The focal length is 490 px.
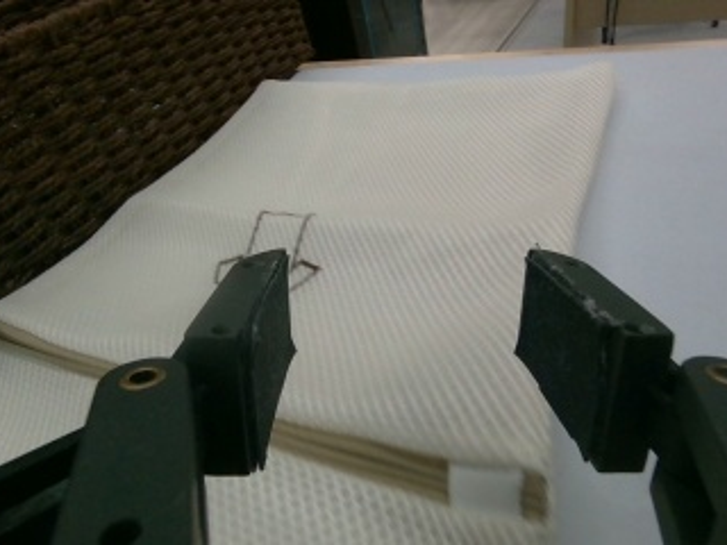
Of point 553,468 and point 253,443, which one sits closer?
point 253,443

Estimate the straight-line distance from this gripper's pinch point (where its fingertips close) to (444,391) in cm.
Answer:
7.0

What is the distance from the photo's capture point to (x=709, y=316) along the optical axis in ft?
0.582

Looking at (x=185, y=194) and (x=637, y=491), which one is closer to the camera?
(x=637, y=491)

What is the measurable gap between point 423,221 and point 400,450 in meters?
0.123

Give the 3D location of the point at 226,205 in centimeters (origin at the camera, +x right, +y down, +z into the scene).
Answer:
(-8.5, -4.2, 30.8)

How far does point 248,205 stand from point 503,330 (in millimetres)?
181

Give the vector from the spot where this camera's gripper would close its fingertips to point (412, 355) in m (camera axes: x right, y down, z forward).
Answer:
(0.007, 0.023, 0.077)

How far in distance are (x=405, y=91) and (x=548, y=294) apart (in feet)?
1.090

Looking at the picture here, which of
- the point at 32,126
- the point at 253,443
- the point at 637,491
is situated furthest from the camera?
the point at 32,126

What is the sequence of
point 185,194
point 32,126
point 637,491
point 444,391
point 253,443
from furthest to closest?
point 185,194 > point 32,126 > point 444,391 > point 637,491 > point 253,443

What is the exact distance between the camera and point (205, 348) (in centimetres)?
7.3

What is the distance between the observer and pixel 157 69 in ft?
1.137

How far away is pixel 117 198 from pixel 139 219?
2.6 cm

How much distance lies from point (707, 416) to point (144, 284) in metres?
0.270

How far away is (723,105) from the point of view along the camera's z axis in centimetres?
27.6

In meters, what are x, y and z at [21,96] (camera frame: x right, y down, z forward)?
(-0.190, -0.098, 0.277)

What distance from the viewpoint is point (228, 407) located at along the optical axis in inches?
2.88

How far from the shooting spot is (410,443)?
0.161 metres

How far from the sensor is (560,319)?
0.085 m

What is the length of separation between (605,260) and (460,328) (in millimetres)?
74

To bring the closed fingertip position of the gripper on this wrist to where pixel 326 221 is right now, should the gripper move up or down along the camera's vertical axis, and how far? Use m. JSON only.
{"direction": "up", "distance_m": 0.036}

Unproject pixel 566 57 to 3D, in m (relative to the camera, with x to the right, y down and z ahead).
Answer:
(0.158, -0.167, 0.376)

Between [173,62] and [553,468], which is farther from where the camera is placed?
[173,62]

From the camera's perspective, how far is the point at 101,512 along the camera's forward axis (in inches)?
1.86

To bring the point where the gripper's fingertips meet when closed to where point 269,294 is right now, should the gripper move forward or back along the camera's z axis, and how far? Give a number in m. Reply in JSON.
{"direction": "back", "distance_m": 0.024}

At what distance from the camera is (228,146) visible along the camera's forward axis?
0.377 metres
